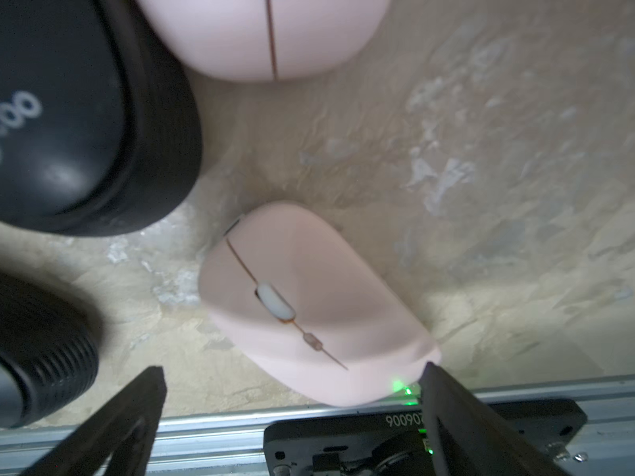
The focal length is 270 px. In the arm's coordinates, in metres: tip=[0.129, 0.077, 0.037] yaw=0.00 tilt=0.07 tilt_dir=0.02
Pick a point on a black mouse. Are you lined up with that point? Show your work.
Black mouse: at (59, 127)
Spot straight below the gripper: (292, 375)
Offset right in the image ≈ -0.049 m
Offset up in the image ≈ 0.082 m
Image right, in the arm's axes = (cos(yaw), sin(yaw)) = (cos(0.00), sin(0.00)) = (1.000, 0.000)
Image up, in the arm's axes = (-sin(yaw), cos(yaw)) = (0.000, 1.000)
Move = offset right × image right + offset up × image up = -0.049 × (1.000, 0.000) + 0.082 × (0.000, 1.000) = (-0.049, 0.082) m
Target = tip + move = (0.129, 0.077) + (-0.049, 0.082) = (0.080, 0.159) m
Distance to move = √((-0.049)² + 0.082²) = 0.096 m
Lined up (within 0.02 m)? 0.096 ≥ 0.02, so no
